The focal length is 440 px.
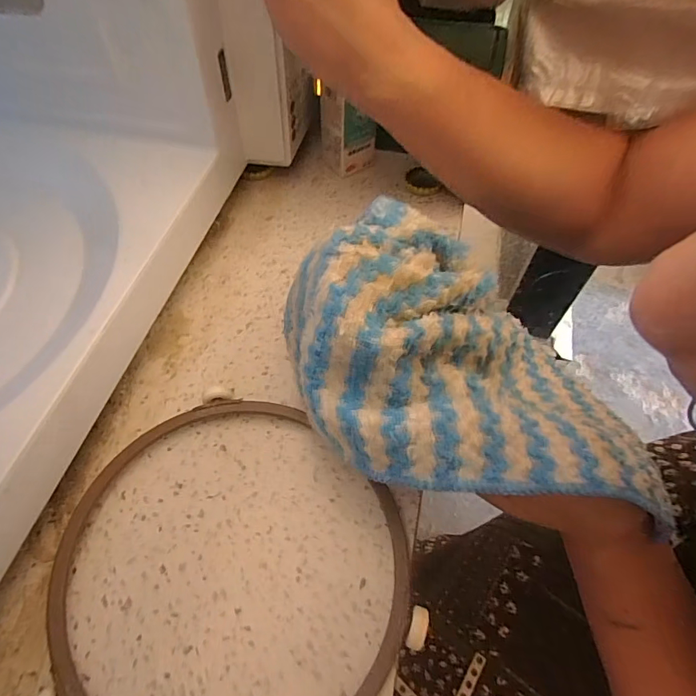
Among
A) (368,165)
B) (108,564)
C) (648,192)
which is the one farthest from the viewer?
(368,165)

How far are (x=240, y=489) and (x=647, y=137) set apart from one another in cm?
34.0

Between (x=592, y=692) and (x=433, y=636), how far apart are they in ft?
0.408

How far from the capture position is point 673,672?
21.7 cm

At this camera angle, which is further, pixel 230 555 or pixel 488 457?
pixel 230 555

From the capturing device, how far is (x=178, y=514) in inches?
8.00

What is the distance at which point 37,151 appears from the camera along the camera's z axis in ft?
0.959

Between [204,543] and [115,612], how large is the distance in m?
0.046

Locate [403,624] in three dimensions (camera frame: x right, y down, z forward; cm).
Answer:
(2.2, 11.4, 17.6)

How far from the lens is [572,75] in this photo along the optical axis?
32.0 centimetres

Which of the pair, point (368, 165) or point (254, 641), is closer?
point (254, 641)

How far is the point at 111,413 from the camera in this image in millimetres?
233

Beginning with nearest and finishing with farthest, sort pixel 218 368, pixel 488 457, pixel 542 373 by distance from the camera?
pixel 488 457 → pixel 542 373 → pixel 218 368

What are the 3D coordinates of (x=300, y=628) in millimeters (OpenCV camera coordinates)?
(-21, 119, 177)

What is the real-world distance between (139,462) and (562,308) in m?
0.578

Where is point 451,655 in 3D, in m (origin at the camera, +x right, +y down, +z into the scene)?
(0.091, 0.275, 0.382)

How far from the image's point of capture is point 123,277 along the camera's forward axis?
227mm

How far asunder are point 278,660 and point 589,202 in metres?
0.337

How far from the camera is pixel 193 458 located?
221mm

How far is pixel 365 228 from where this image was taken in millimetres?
178

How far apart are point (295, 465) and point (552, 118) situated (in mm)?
284

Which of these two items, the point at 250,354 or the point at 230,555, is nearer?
the point at 230,555

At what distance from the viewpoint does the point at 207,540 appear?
0.196 m
